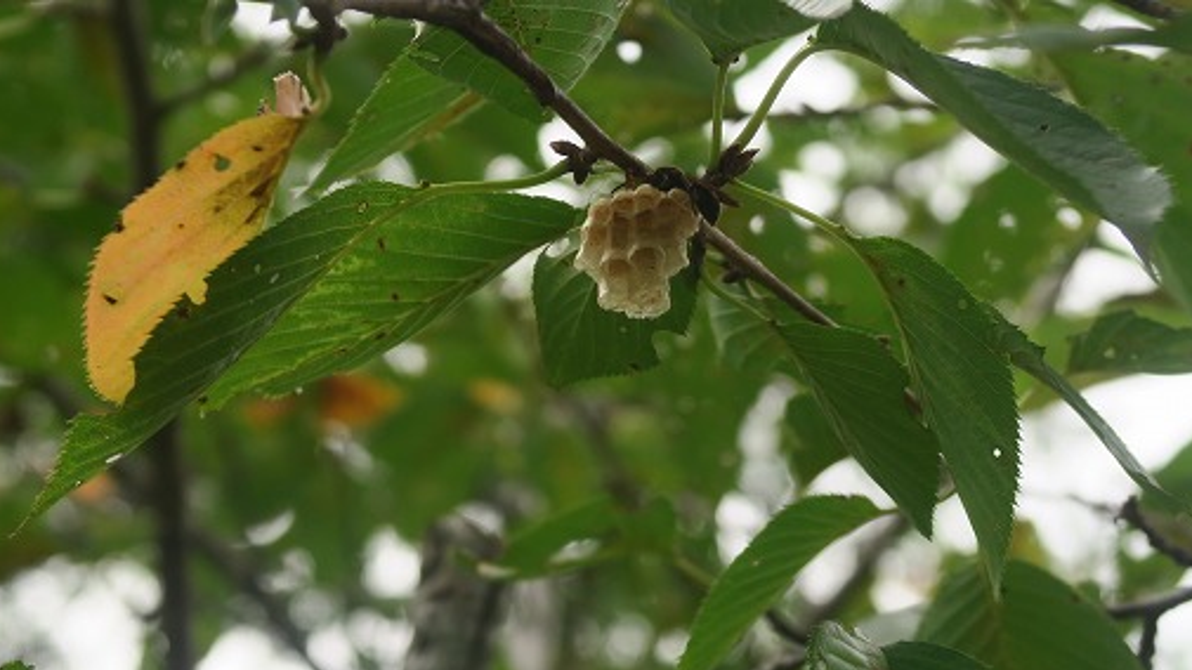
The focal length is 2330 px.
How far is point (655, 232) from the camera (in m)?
0.405
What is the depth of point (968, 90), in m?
0.347
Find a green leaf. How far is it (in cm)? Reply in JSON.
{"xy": [315, 326], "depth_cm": 41.3}
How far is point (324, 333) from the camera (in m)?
0.414
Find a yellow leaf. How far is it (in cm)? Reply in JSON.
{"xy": [185, 234], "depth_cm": 40.2}
